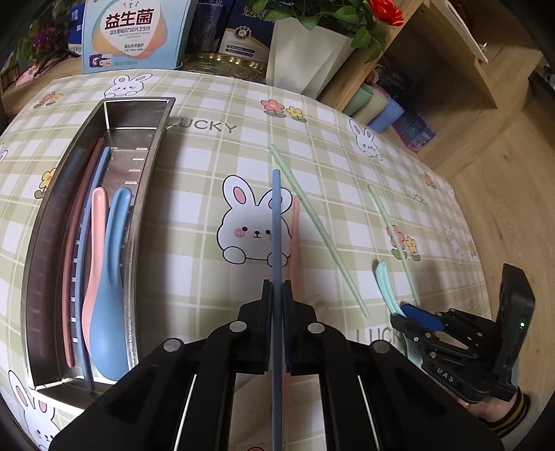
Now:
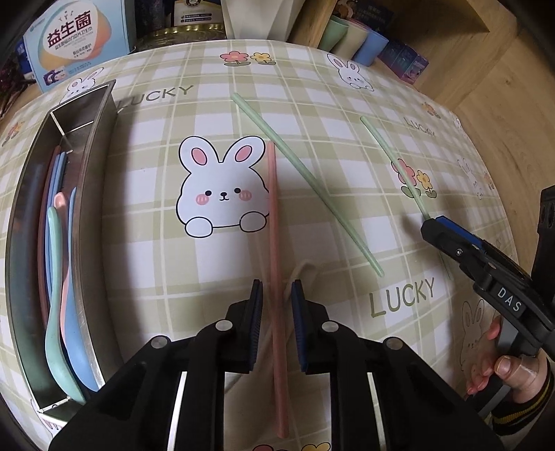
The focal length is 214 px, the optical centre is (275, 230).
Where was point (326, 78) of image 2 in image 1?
[345, 144]
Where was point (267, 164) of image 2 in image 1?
[292, 215]
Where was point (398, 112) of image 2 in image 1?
[399, 182]
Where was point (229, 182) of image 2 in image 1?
[262, 224]
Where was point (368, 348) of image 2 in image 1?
on the gripper
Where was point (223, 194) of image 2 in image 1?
[256, 233]
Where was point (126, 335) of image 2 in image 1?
[151, 334]
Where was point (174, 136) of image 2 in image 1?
[219, 171]
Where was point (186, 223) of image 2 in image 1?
[224, 249]
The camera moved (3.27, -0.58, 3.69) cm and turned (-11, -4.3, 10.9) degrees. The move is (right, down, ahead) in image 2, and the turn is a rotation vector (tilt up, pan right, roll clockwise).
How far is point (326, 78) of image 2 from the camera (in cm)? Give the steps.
In image 1: (345, 144)
Lens distortion: too large to triangulate
Depth by eye ≈ 25.5 cm
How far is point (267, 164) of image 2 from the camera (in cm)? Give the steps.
In image 1: (292, 215)
Lens distortion: small
With the camera's turn undone = (292, 215) rotated by (11, 4.3, -10.9) degrees = (302, 168)
Shift in x = 302 - 267 = 35 px
Pixels from centre = 302 - 275 = 27 px
Depth = (focal length * move right - pixels from centre * move ahead) / shift = (214 * 3.27 - 27 * 3.69) / 35 = (699.78 - 99.63) / 35 = 600.15 / 35 = 17.1 cm
